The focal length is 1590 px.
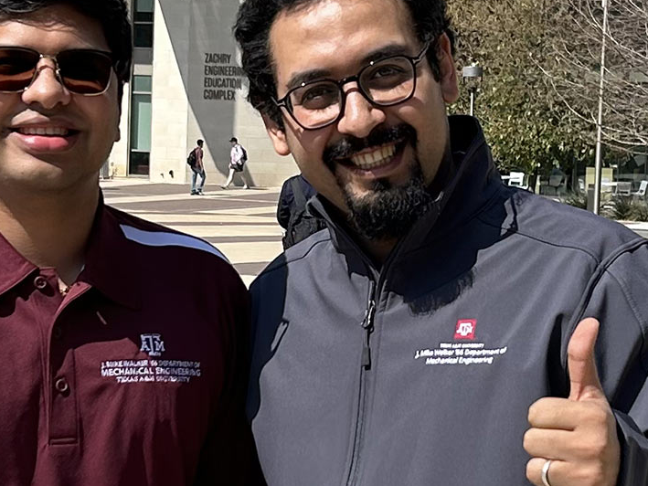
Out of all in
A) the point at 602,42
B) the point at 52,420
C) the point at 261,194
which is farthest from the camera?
the point at 261,194

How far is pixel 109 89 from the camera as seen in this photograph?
279 centimetres

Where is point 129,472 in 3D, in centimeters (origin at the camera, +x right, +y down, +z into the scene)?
(-31, 37, 254)

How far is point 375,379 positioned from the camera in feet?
8.50

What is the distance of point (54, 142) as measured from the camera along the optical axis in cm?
265

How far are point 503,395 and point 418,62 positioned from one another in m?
0.63

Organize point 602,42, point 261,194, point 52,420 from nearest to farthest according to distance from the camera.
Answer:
point 52,420 → point 602,42 → point 261,194

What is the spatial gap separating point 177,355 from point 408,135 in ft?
1.78

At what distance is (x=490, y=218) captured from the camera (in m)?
2.67

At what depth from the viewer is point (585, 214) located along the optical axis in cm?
266

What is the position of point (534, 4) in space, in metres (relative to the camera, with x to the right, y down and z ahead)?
(4.87, -5.56, 37.57)

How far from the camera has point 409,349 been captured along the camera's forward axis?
2.55 metres

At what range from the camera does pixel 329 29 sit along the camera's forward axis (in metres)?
2.78

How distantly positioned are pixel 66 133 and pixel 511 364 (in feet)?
2.77

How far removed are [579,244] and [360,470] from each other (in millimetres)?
500

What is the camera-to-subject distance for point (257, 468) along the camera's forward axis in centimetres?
277

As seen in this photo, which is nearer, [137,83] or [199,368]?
[199,368]

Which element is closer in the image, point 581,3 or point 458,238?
point 458,238

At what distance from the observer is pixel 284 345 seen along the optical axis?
274cm

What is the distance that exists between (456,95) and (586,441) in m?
0.89

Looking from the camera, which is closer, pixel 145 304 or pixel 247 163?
pixel 145 304

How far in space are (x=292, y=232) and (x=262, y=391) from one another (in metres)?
1.15

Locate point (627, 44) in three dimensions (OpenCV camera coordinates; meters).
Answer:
(6.03, -3.96, 32.28)
